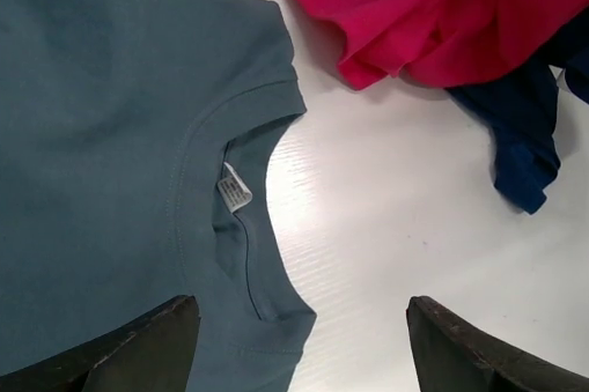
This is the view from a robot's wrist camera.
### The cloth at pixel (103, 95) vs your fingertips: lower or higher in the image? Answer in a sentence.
The cloth at pixel (103, 95) is higher in the image.

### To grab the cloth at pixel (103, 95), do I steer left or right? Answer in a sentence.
To reach the cloth at pixel (103, 95), the hand has to go left.

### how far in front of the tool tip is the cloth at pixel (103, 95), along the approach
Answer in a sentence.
Measured along the approach axis, the fingertips are short of the cloth at pixel (103, 95) by 12.4cm.

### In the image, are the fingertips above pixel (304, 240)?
No.

